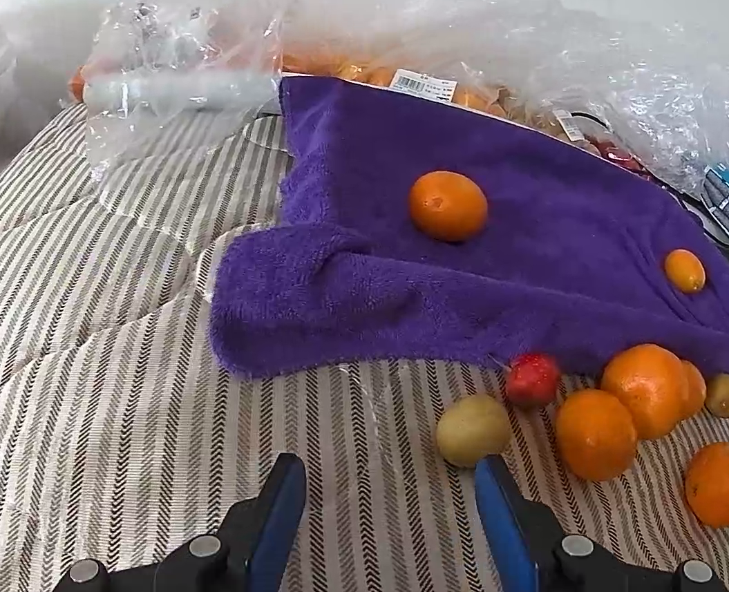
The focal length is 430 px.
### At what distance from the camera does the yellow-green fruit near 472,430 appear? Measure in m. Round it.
0.13 metres

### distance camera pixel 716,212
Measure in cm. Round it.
36 centimetres

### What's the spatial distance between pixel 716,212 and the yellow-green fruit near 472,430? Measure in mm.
465 millimetres

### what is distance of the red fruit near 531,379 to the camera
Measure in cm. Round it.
15 centimetres

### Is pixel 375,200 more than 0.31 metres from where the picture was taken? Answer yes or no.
No

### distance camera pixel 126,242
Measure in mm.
180 millimetres

